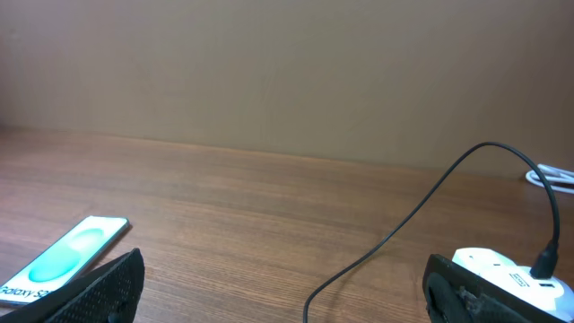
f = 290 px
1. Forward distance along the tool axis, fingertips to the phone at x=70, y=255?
around 19.6 centimetres
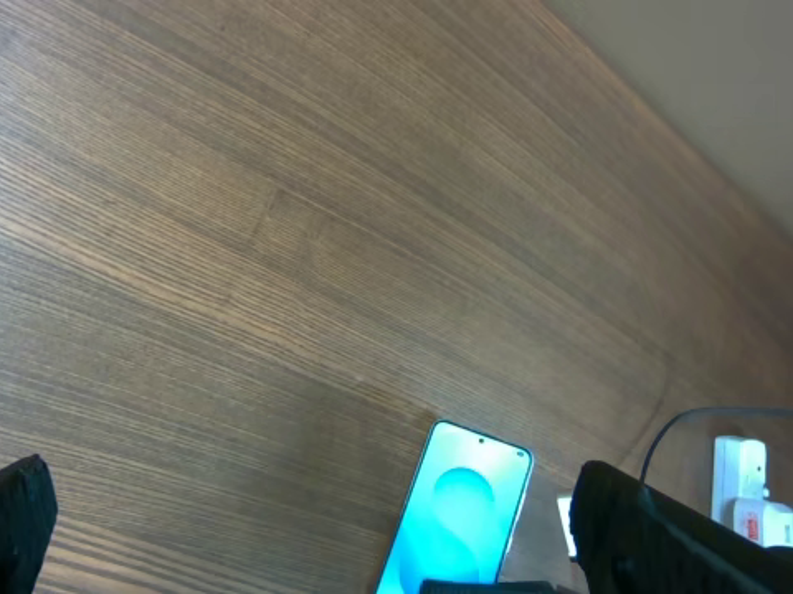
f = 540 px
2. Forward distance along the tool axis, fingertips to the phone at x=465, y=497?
around 18.8 centimetres
